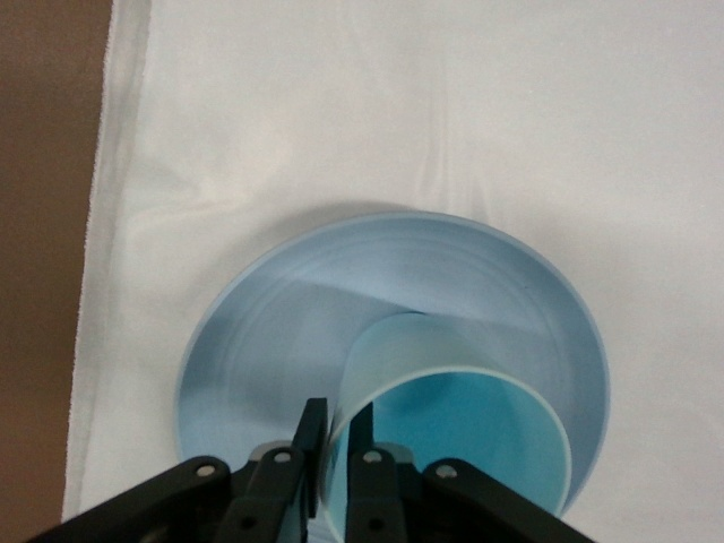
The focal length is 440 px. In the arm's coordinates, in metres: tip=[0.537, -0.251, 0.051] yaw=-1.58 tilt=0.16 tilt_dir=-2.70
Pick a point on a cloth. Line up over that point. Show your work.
Cloth: at (557, 123)
Where the gripper would land: (338, 442)
Error right in the picture: about 0.103 m
Error up in the picture: about 0.118 m
Picture right, in the arm's axes = (cos(yaw), sin(yaw)) = (cos(-1.58), sin(-1.58)) = (-0.009, -1.000)
Picture up, in the arm's axes = (-sin(yaw), cos(yaw)) = (1.000, -0.009)
Move = error right * picture right + error up * picture up = 0.103 * (-0.009, -1.000) + 0.118 * (1.000, -0.009) = (0.117, -0.104) m
Target = tip + move = (0.537, -0.251) + (0.117, -0.104) = (0.654, -0.355) m
Length of the move = sqrt(0.117^2 + (-0.104)^2) = 0.157 m
Lined up to begin with (within 0.02 m)? 0.157 >= 0.02, so no
